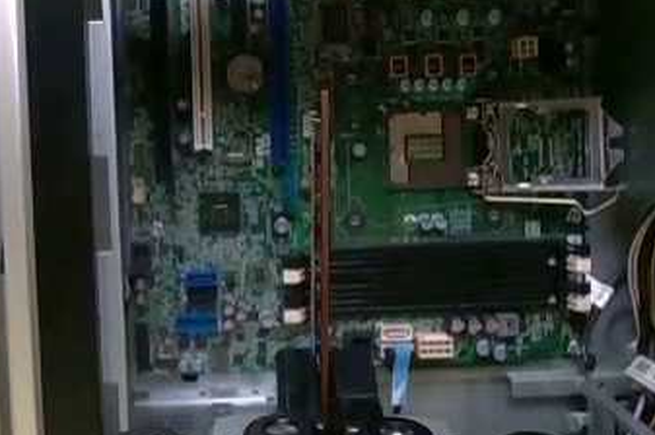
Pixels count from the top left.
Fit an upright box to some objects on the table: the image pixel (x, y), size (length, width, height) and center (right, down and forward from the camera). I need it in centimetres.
green circuit board: [537, 334]; [12.5, 3.0, 2.2]; [6.7, 6.4, 43.0] cm

